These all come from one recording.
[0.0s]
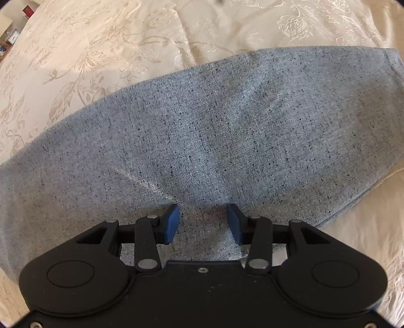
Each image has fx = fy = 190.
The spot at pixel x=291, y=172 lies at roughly 139 mm from the camera.
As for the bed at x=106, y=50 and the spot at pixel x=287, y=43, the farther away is the bed at x=106, y=50.
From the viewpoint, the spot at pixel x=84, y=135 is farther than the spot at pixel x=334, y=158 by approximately 35 mm.
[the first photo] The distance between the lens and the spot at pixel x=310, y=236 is 78 mm.
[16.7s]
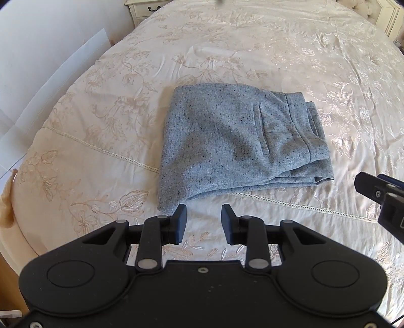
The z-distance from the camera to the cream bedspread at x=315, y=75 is 422 mm.
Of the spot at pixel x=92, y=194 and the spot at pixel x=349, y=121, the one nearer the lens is the spot at pixel x=92, y=194.
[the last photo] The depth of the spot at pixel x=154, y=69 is 424 mm.
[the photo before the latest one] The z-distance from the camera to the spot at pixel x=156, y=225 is 97 mm.
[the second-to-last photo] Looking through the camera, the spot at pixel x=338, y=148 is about 137 mm away.
